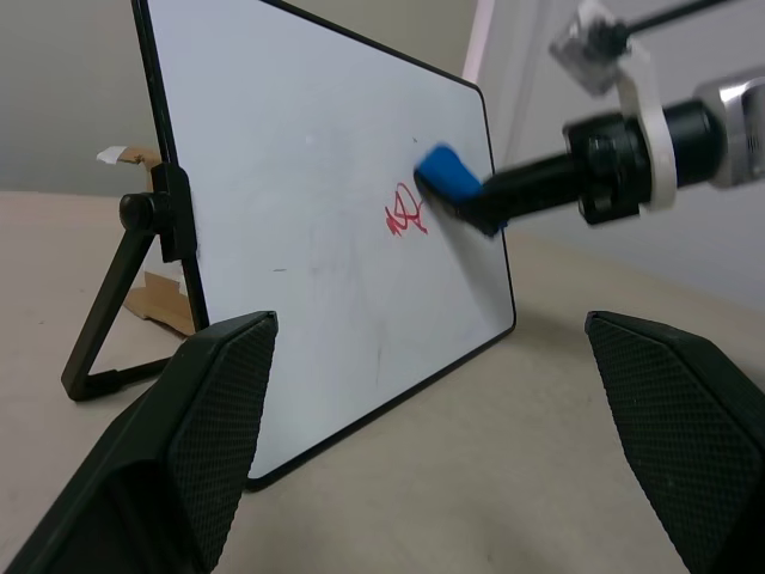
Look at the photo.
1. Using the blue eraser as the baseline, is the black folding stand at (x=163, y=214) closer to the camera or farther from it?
closer
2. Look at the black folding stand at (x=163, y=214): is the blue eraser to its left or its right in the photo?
right
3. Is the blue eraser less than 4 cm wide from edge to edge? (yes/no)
Yes
